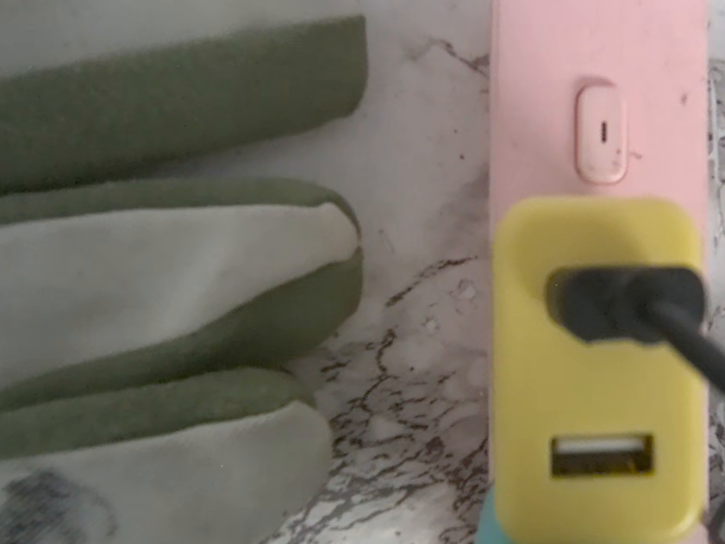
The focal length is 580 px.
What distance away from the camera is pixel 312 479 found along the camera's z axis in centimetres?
11.2

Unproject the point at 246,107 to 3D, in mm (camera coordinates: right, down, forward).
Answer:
(-19, -27, 113)

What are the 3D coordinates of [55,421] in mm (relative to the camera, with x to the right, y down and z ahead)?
(-42, 20, 105)

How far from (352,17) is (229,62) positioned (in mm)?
23

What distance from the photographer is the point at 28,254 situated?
106mm

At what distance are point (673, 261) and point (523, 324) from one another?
1.9 centimetres

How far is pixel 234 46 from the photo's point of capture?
0.364 feet

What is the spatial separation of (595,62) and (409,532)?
10.1 cm

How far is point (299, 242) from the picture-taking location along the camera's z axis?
4.34 inches

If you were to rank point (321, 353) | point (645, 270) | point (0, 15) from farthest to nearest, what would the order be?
point (321, 353) → point (0, 15) → point (645, 270)

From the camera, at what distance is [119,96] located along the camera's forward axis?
0.355ft

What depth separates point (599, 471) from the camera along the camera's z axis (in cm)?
6.6

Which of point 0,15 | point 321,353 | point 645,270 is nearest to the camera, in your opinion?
point 645,270

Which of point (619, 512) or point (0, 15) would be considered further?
point (0, 15)

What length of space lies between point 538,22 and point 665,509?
8.3 cm

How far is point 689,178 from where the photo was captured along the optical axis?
100mm

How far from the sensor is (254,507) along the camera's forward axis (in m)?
0.11

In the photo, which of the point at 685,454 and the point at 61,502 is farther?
the point at 61,502

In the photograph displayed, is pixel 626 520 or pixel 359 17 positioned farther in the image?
pixel 359 17

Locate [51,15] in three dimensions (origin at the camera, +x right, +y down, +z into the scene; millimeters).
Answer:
(-44, -37, 105)

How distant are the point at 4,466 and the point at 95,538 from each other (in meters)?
0.02

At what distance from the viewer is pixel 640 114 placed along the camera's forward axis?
0.329 feet

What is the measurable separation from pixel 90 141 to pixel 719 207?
0.15 m
